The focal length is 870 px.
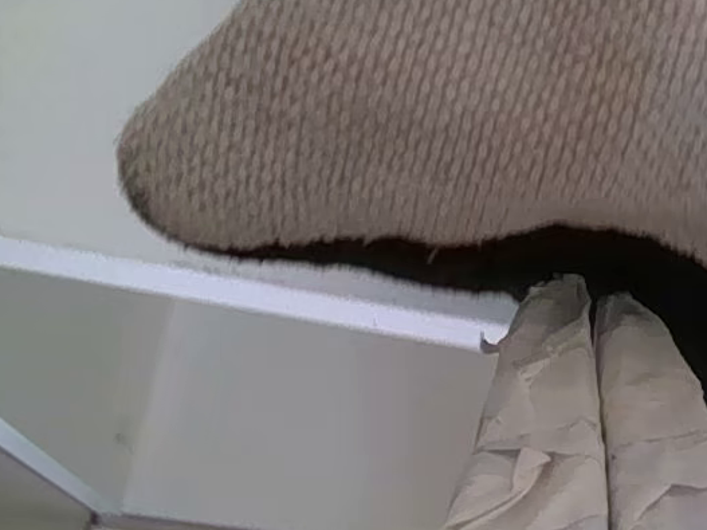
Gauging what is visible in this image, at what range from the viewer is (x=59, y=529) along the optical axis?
0.53 metres

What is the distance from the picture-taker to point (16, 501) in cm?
45.3

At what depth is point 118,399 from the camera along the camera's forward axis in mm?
556

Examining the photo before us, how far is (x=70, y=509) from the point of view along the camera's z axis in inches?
21.12

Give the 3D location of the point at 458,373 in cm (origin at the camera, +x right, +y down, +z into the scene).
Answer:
(8.2, 8.3, 66.2)

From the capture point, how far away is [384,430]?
0.65m

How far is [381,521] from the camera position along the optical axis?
2.047 ft

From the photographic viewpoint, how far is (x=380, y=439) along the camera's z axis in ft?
2.11

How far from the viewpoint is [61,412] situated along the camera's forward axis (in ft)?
1.53

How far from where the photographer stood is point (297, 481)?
630 millimetres
